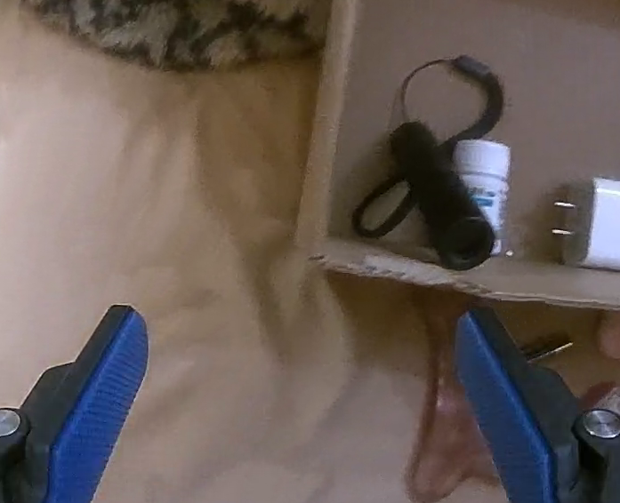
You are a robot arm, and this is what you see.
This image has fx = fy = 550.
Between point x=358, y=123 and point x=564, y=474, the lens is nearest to point x=564, y=474.
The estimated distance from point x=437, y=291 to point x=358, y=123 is 8.1 centimetres.
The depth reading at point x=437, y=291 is 22.8 centimetres.
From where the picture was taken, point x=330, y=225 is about 23.6 centimetres away.
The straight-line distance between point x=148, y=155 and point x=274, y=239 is 6.7 centimetres.
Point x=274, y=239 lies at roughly 22.6 centimetres from the camera.
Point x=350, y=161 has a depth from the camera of 23.7 centimetres.
